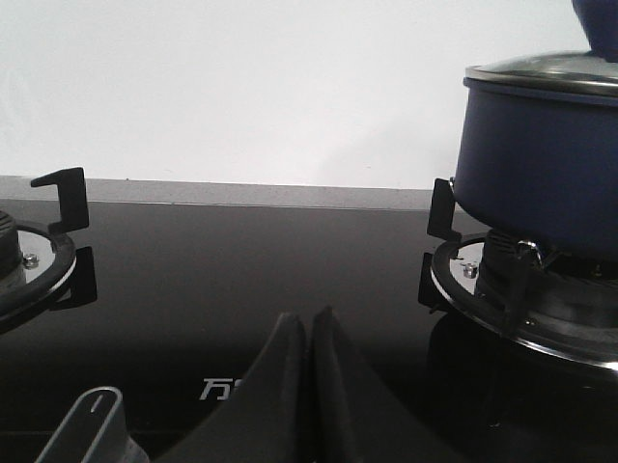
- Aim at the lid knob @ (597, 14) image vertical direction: up
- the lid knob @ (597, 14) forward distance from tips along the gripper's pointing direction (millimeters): 195
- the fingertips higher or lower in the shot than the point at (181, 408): higher
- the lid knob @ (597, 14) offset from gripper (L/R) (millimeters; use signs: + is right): 166
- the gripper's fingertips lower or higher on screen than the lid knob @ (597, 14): lower
